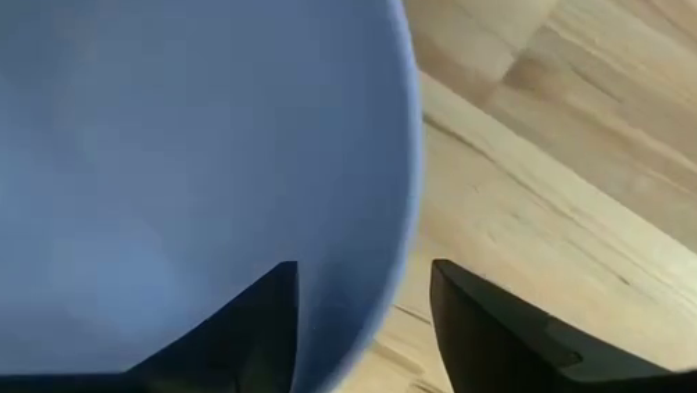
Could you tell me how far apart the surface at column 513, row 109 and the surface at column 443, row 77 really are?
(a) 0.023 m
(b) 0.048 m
a
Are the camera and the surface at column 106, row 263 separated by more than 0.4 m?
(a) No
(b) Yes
a
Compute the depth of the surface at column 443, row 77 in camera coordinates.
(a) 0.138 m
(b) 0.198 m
a
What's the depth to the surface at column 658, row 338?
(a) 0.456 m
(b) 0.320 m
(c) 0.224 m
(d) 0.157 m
d
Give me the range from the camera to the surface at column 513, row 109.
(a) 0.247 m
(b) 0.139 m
b
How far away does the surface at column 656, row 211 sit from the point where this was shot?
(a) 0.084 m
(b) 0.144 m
b
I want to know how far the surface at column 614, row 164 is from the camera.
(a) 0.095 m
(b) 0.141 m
b
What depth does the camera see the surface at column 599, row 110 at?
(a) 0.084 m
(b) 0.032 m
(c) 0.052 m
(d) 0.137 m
d
